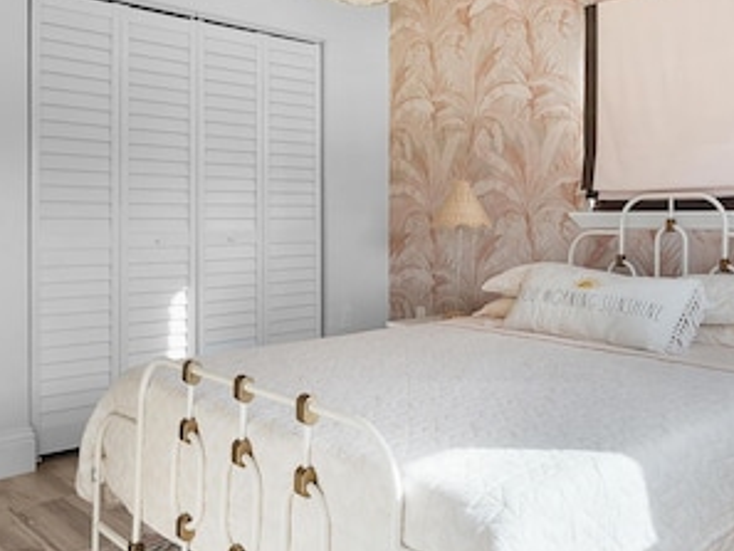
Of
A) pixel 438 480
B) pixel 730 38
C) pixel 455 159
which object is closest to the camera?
pixel 438 480

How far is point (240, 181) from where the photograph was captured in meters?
4.23

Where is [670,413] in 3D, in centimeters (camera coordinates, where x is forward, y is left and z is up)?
(173, -74, -33)

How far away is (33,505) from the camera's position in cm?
315

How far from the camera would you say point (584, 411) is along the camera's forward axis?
176 cm

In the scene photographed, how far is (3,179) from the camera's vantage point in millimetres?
3435

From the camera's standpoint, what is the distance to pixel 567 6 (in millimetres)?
3639

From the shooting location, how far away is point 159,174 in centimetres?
393

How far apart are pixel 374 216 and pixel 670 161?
2.03 m

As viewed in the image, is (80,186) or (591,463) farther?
(80,186)

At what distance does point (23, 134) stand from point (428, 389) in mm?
2438

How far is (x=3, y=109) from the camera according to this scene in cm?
342

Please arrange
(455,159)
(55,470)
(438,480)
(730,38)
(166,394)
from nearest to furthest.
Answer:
(438,480)
(166,394)
(730,38)
(55,470)
(455,159)

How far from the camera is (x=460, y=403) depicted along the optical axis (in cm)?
186

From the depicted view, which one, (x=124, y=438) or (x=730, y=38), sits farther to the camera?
(x=730, y=38)

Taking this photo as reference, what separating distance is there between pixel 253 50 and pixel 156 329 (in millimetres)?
1637

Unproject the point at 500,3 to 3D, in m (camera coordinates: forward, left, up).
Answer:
(3.97, -0.75, 1.52)

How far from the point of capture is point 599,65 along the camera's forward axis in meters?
3.50

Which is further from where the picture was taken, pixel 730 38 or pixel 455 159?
pixel 455 159

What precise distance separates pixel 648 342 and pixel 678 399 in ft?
2.23

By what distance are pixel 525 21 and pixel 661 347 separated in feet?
7.00

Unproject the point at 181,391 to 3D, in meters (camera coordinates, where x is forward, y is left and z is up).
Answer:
(2.08, 0.49, -0.31)

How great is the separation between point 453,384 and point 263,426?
584 millimetres
